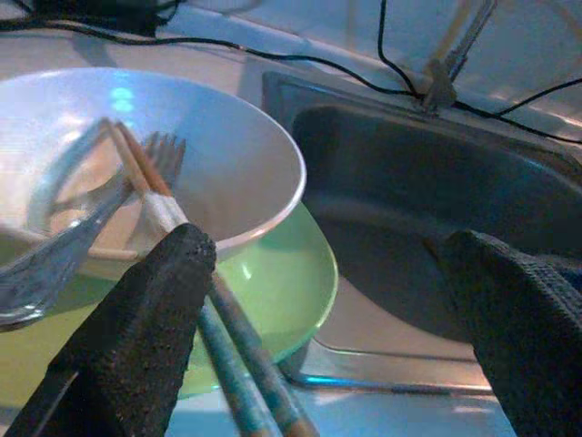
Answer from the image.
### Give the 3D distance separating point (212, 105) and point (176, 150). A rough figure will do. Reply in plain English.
That's roughly 4 cm.

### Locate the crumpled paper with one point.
I can't spot any crumpled paper.

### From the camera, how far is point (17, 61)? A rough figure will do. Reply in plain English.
Depth: 33 cm.

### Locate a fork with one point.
(82, 228)

